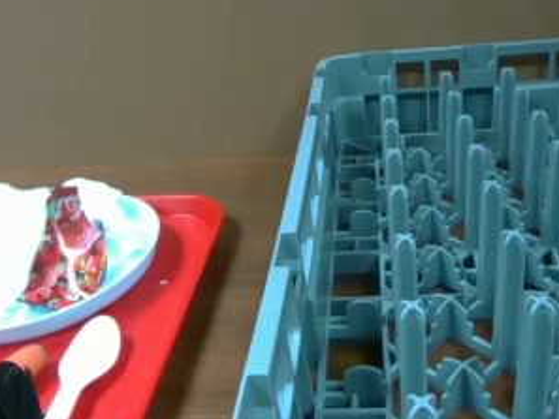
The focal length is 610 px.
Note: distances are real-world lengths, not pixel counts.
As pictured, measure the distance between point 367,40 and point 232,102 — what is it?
15.1 cm

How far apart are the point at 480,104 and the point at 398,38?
10.1 cm

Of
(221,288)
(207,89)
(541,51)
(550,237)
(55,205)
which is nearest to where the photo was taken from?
(550,237)

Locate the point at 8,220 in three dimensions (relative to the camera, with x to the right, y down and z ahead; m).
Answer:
(-0.208, 0.008, 0.485)

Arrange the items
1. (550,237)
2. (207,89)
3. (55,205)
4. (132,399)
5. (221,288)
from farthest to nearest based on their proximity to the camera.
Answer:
(207,89) > (55,205) > (221,288) > (550,237) > (132,399)

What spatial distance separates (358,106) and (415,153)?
0.087m

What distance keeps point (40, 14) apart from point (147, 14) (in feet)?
0.354

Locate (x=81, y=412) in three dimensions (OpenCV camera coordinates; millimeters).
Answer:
(-108, 112, 353)

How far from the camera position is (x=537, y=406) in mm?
269

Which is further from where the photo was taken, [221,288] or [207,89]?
[207,89]

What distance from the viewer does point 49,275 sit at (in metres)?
0.450

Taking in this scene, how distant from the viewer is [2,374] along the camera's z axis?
0.091 m

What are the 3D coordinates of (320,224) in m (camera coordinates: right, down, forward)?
(0.026, 0.009, 0.381)

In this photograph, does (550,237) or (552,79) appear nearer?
(550,237)

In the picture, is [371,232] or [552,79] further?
[552,79]

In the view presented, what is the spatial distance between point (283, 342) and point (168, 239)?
0.277 meters

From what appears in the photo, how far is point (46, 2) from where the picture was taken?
1.955 feet

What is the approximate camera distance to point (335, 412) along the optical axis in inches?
12.20

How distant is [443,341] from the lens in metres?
0.352

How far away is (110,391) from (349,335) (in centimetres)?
14.1

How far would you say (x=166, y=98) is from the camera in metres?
0.631

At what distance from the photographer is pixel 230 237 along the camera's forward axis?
1.651 ft

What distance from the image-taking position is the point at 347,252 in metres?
0.430
